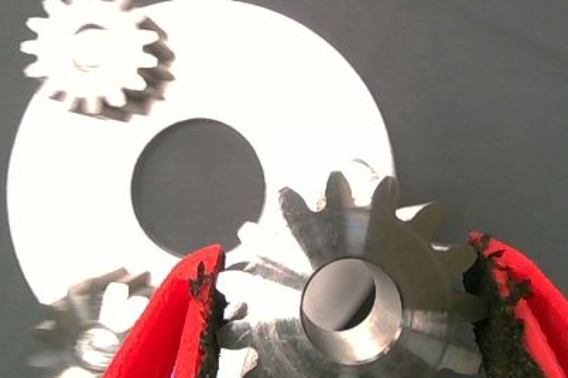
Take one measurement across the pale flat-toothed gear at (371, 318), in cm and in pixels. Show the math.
True size ≈ 3.5 cm
Endpoints: (250, 291), (472, 341)
Size in the image = √((472 - 250)² + (341 - 291)²) = 228 px
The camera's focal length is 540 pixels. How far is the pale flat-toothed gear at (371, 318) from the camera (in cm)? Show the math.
Depth = focal length × true size / size in the image = 540 × 3.5 / 228 = 8.3 cm
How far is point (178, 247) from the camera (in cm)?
19.9
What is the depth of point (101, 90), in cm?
17.2
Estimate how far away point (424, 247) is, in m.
0.083
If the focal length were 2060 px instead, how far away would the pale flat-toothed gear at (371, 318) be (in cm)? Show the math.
Depth = focal length × true size / size in the image = 2060 × 3.5 / 228 = 31.6 cm
